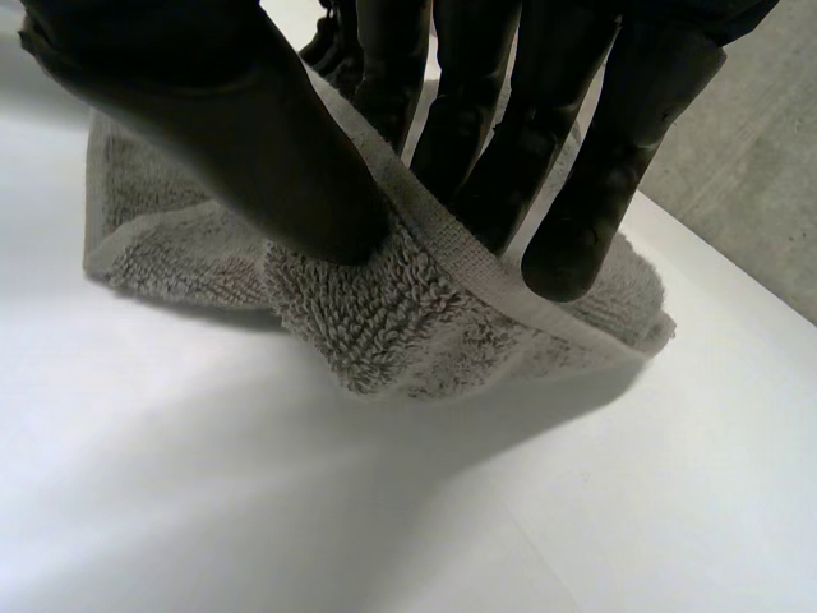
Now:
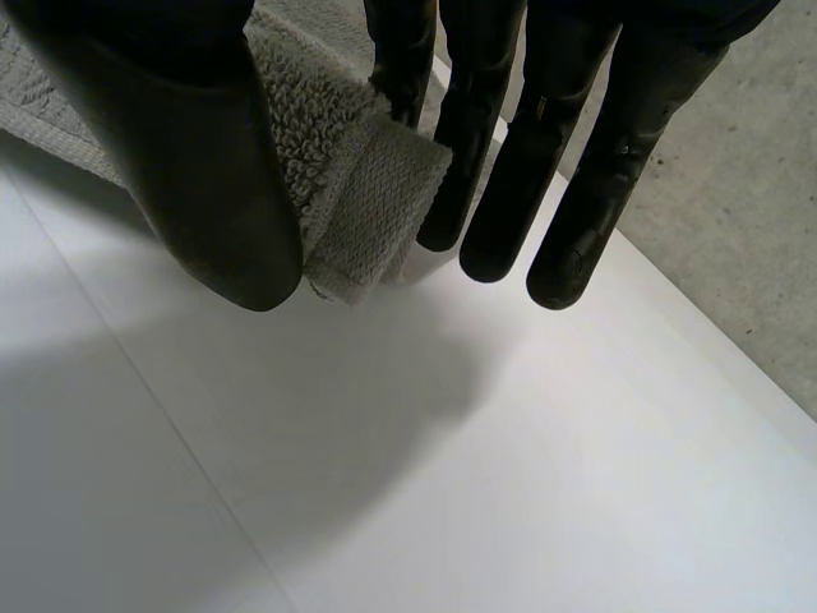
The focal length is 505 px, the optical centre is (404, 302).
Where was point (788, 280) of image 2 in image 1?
out of view
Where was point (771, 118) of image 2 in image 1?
out of view
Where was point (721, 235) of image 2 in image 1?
out of view
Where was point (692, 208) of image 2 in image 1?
out of view
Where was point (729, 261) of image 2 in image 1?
out of view
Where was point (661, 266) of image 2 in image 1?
out of view
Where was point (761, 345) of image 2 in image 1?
out of view
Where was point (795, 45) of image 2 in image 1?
out of view
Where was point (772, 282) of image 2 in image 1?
out of view
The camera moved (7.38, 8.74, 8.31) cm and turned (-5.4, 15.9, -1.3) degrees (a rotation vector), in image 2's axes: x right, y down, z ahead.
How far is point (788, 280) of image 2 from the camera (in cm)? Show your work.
Same point in image 1: out of view, so can't triangulate
Depth by eye ≈ 48.1 cm
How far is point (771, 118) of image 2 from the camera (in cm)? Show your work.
Same point in image 1: out of view, so can't triangulate
Depth by eye ≈ 46.3 cm
